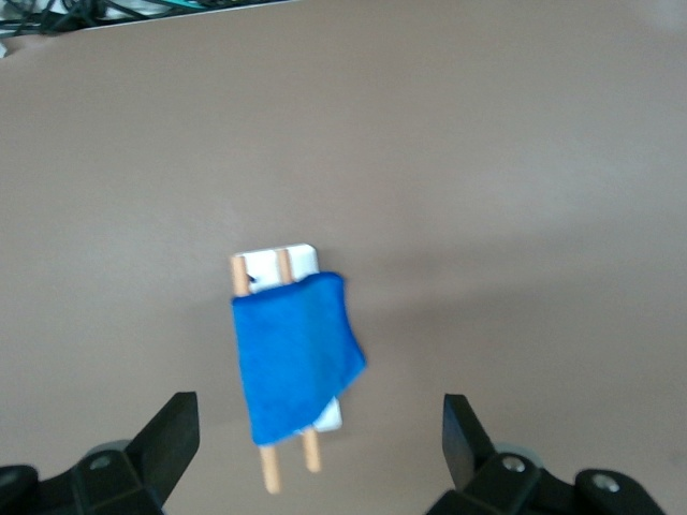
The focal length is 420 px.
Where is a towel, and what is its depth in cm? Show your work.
Location: (302, 356)
Opposite edges: (279, 286), (314, 421)
Apparent size = √((314 − 279)² + (421 − 286)²) = 139 px
Physical size ≈ 15.0 cm
Depth = focal length × physical size / apparent size = 420 × 15.0 / 139 = 45.3 cm
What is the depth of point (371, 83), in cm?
54.3
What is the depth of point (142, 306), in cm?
53.4
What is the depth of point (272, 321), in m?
0.42
